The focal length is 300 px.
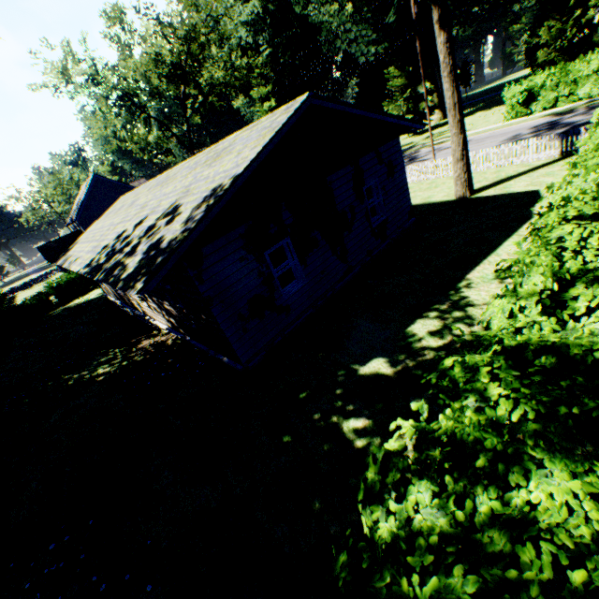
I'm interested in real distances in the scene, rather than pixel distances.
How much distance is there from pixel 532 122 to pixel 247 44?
52815 mm

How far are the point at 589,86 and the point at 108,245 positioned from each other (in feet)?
120

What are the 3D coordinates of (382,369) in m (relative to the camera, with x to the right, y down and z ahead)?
(1.88, 1.58, 6.78)

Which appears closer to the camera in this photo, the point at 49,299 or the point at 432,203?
the point at 432,203

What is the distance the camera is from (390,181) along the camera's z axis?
12.0 metres

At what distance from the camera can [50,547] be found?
18.7 feet

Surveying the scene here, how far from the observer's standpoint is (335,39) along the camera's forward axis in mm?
45781

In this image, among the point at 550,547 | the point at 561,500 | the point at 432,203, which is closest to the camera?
the point at 550,547

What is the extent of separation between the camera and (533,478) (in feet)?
7.61

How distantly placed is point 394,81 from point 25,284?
230 feet

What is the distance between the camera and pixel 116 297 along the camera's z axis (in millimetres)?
19297

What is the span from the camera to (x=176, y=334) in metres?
12.0

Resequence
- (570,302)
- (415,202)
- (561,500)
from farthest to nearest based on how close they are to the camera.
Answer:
1. (415,202)
2. (570,302)
3. (561,500)

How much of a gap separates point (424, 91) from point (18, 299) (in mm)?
61287

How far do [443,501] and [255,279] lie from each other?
6688 millimetres

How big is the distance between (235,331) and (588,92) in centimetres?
3507

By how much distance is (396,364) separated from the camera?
675 centimetres

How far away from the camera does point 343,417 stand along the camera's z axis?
605cm

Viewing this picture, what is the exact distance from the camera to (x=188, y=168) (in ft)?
40.3

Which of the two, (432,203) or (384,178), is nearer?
(384,178)

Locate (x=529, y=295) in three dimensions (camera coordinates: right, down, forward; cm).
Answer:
(294, -5, 383)

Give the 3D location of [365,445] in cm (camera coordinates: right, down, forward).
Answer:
(119, 263, 538)

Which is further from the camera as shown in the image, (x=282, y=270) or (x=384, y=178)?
(x=384, y=178)
